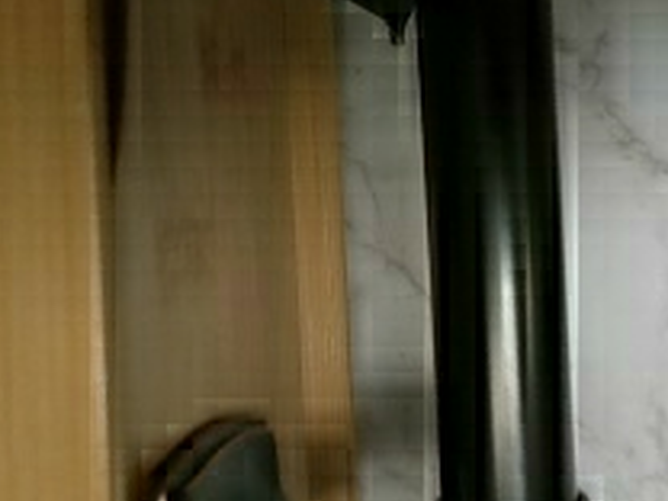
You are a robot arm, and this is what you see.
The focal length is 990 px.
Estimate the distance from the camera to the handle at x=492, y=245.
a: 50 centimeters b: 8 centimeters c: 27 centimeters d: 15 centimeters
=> d
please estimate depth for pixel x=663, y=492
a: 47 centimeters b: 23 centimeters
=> b
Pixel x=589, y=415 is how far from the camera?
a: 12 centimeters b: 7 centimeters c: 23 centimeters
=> c
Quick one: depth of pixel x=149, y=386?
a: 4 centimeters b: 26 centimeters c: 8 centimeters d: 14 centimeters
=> d
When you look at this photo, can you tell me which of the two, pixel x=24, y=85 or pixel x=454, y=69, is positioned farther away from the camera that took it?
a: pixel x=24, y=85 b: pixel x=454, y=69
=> b
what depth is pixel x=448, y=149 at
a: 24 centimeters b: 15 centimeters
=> b
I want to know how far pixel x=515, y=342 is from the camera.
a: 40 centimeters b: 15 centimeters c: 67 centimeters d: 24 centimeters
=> b
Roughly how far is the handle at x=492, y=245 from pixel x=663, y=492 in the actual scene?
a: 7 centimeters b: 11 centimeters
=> b
